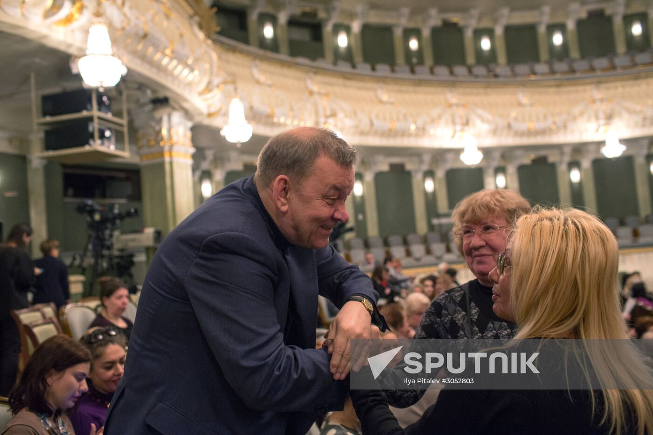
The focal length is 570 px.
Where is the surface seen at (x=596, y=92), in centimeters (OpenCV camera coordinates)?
(763, -354, 1609)

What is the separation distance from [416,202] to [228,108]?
8865 mm

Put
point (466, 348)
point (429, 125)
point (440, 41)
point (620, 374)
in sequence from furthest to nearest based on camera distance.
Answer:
point (440, 41), point (429, 125), point (466, 348), point (620, 374)

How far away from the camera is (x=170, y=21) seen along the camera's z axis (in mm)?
7258

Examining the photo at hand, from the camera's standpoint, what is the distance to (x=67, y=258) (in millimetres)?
10156

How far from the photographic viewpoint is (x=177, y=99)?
809 centimetres

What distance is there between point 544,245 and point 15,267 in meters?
5.09

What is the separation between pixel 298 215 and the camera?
1448 mm

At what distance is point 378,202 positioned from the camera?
1702cm

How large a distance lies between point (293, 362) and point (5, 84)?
7.14 m

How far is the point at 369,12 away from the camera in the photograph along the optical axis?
17453 millimetres

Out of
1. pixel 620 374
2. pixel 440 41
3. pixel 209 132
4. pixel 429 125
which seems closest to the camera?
pixel 620 374

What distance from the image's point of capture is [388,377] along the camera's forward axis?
5.57 feet

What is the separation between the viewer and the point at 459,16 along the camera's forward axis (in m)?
18.3

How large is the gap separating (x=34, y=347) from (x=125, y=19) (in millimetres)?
3511

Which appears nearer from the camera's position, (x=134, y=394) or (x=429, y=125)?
(x=134, y=394)

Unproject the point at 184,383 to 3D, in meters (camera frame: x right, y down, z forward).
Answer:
(-0.34, 0.40, 1.36)

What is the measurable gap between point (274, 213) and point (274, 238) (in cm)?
6

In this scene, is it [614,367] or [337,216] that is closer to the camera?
[614,367]

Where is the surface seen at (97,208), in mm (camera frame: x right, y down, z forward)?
(-3171, -123, 7871)

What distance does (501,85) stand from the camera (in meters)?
16.0

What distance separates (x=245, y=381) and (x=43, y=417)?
4.94ft

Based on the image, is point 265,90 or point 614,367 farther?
point 265,90
